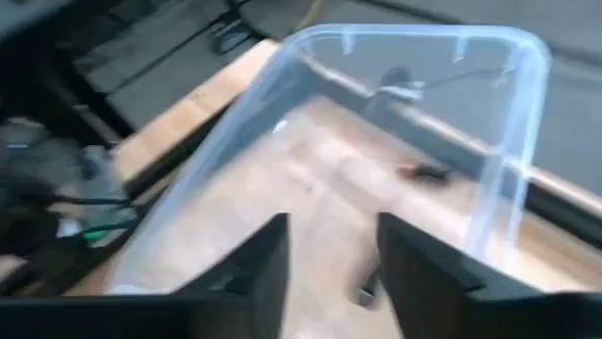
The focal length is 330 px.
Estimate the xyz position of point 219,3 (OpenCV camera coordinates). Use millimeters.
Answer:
(-713, -1457, 2923)

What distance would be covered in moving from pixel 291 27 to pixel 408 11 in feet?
2.635

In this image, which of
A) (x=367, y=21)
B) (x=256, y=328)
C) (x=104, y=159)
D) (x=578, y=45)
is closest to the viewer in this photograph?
(x=256, y=328)

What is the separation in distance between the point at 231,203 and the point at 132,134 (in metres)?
1.202

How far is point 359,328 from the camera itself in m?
0.274

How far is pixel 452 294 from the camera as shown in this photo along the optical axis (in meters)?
0.062

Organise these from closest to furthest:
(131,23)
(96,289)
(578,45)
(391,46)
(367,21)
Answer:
(391,46) → (96,289) → (578,45) → (367,21) → (131,23)

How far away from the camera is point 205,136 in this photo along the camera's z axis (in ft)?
1.511

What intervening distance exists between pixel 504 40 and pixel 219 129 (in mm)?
197

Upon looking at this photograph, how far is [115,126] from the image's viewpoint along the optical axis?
1.341 meters

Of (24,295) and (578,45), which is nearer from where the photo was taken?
(24,295)

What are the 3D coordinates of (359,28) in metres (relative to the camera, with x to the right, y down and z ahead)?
(0.047, -0.112, 0.263)

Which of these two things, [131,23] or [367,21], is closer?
[367,21]

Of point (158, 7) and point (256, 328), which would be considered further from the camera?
point (158, 7)

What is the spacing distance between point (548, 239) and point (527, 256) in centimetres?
2.4

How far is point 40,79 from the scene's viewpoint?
2.175 feet

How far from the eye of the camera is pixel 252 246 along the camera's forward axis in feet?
0.256

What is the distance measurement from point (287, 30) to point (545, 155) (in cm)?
178.1

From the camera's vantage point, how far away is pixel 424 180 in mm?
336

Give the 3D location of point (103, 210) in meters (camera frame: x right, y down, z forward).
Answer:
(-0.243, 0.051, 0.409)

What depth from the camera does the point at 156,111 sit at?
216.6 centimetres

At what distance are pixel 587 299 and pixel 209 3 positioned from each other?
3422 mm

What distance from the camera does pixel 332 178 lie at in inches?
14.69
